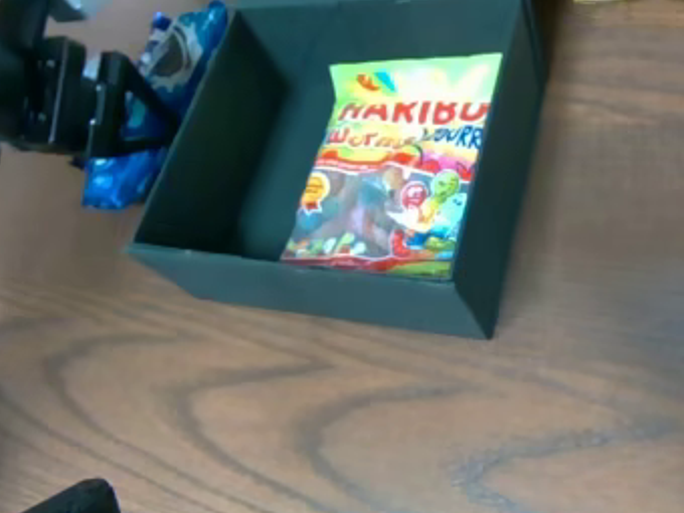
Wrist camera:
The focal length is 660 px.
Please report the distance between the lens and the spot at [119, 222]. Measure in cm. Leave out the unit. 52.1
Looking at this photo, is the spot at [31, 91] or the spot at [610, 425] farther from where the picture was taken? spot at [31, 91]
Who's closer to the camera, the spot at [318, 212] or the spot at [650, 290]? spot at [650, 290]
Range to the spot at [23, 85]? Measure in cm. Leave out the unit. 41.9
